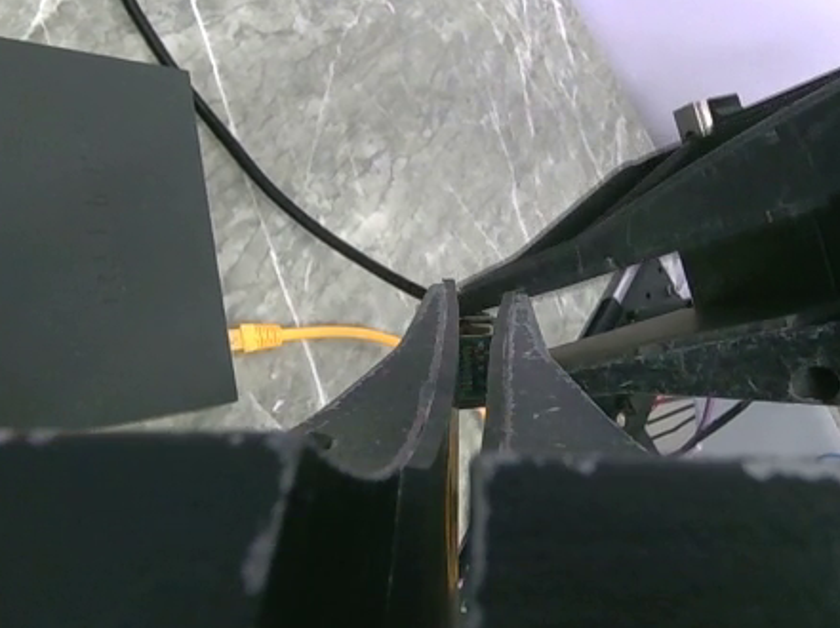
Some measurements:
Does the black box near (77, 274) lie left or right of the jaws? left
